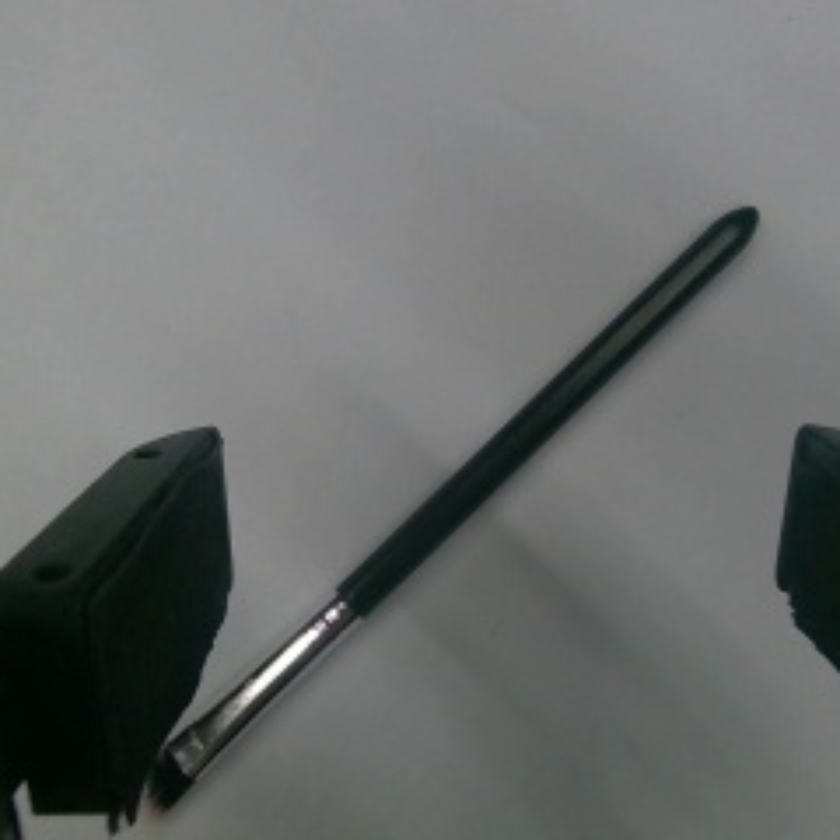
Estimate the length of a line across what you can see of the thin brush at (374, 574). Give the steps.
True span: about 15.3 cm
Endpoints: (153, 790), (752, 207)
Span in the image = sqrt((752 - 153)^2 + (790 - 207)^2) = 836 px
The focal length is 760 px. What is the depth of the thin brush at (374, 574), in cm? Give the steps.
Depth = focal length * true span / span in the image = 760 * 15.3 / 836 = 13.9 cm
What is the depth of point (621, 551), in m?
0.14
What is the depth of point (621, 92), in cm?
14.7
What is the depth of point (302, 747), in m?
0.14
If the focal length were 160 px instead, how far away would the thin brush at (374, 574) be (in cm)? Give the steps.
Depth = focal length * true span / span in the image = 160 * 15.3 / 836 = 2.9 cm
